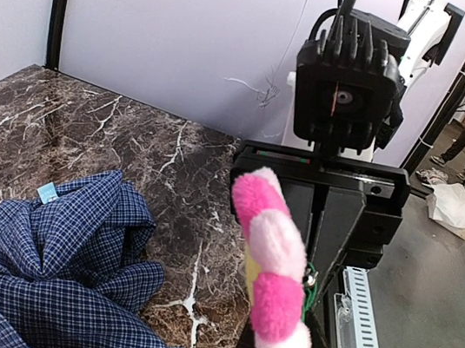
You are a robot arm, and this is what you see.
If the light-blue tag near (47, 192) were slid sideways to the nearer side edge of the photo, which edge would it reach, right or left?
Left.
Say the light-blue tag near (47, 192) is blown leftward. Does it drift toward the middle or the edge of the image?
The edge.
